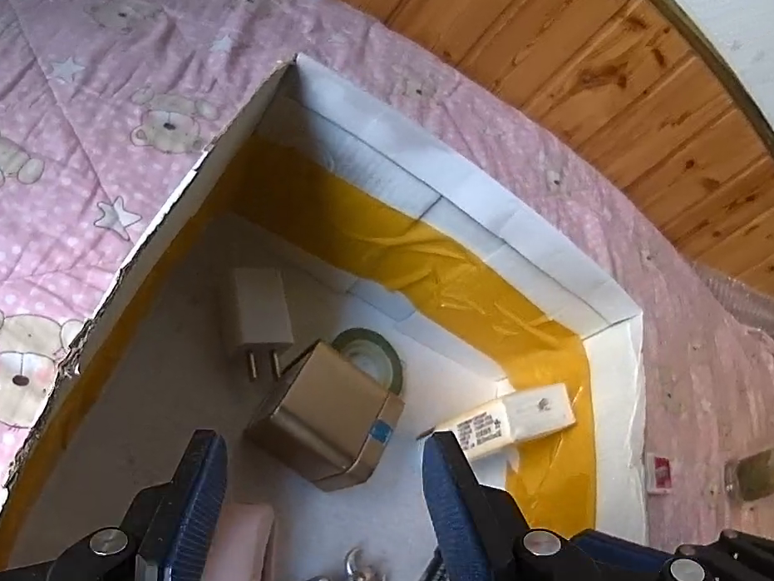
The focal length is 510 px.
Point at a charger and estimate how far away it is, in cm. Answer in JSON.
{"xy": [254, 312], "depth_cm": 25.1}
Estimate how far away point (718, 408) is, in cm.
49.8
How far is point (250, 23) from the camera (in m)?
0.382
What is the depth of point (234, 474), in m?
0.232
